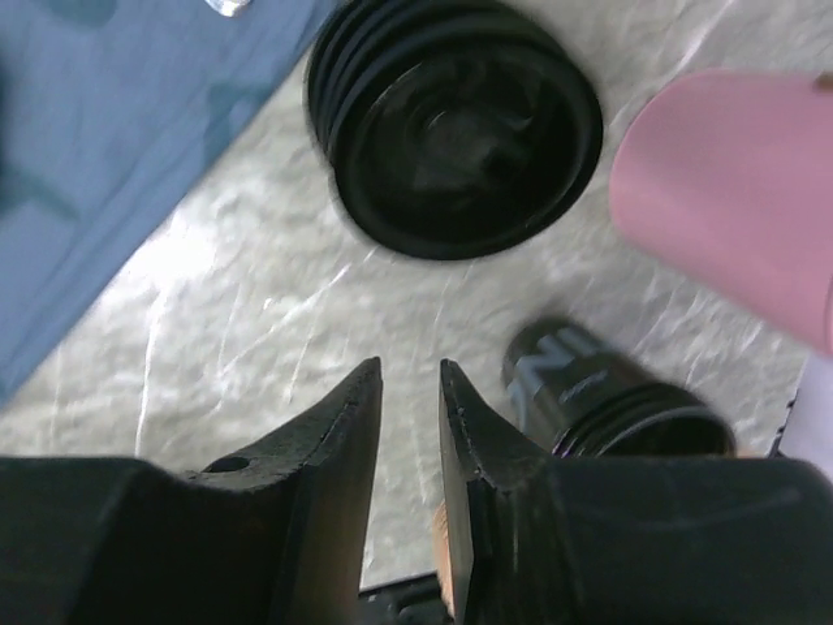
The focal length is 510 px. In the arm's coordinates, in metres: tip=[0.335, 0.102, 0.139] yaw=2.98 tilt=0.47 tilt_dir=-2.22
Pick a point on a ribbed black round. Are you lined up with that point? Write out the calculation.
Ribbed black round: at (456, 120)
Where the gripper would land: (361, 236)
Error right in the picture ≈ 0.028 m
Error up in the picture ≈ 0.063 m
Picture right, in the arm's axes = (cos(yaw), sin(yaw)) = (cos(2.98), sin(2.98)) = (-0.987, 0.161)
Picture up, in the arm's axes = (-sin(yaw), cos(yaw)) = (-0.161, -0.987)
Move = error right × picture right + error up × picture up = 0.028 × (-0.987, 0.161) + 0.063 × (-0.161, -0.987) = (-0.038, -0.058) m
New position = tip + move = (0.335, 0.102) + (-0.038, -0.058) = (0.297, 0.044) m
Distance to move = √((-0.038)² + (-0.058)²) = 0.069 m
Lined up (within 0.02 m)? 0.069 ≥ 0.02, so no
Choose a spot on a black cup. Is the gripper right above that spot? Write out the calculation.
Black cup: at (586, 400)
Where the gripper would land: (361, 236)
Error right in the picture ≈ 0.091 m
Error up in the picture ≈ -0.058 m
Picture right, in the arm's axes = (cos(yaw), sin(yaw)) = (cos(2.98), sin(2.98)) = (-0.987, 0.161)
Picture up, in the arm's axes = (-sin(yaw), cos(yaw)) = (-0.161, -0.987)
Move = error right × picture right + error up × picture up = 0.091 × (-0.987, 0.161) + (-0.058) × (-0.161, -0.987) = (-0.080, 0.072) m
New position = tip + move = (0.335, 0.102) + (-0.080, 0.072) = (0.255, 0.174) m
Distance to move = √((-0.080)² + 0.072²) = 0.108 m
Lined up (within 0.02 m)? 0.108 ≥ 0.02, so no
